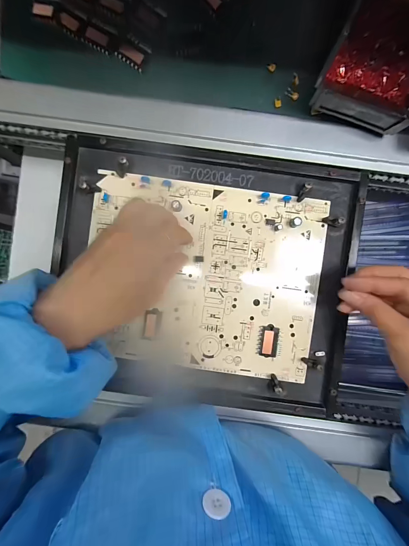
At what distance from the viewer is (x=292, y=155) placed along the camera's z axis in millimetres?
280

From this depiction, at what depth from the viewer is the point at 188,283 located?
0.948 feet

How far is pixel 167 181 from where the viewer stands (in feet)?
0.914

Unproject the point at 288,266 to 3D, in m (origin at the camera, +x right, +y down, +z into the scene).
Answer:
(0.095, -0.008, 0.288)

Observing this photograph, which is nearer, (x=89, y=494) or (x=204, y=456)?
(x=89, y=494)

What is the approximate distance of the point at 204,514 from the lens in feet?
0.565

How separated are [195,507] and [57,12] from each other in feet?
1.535

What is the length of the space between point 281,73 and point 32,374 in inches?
14.08

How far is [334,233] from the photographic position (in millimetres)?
288

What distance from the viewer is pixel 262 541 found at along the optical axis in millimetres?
162

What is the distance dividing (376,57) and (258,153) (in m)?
0.155

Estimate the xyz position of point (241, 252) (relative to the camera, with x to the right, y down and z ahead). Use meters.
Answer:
(0.042, -0.023, 0.288)

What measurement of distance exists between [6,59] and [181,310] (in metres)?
0.324

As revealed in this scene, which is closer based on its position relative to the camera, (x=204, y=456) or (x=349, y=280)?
(x=204, y=456)

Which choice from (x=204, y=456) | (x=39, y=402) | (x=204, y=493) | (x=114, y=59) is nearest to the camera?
(x=39, y=402)

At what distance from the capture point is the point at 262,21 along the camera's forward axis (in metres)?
0.272

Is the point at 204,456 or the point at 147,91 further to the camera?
the point at 147,91

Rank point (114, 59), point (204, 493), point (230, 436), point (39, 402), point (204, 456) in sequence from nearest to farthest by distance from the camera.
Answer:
point (39, 402)
point (204, 493)
point (204, 456)
point (230, 436)
point (114, 59)

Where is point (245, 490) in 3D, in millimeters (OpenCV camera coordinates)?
(30, 161, 189)

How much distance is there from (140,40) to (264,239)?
25.0 centimetres

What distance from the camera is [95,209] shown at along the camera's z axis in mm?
288

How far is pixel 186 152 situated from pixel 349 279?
0.705 ft

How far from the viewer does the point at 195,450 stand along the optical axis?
0.690ft
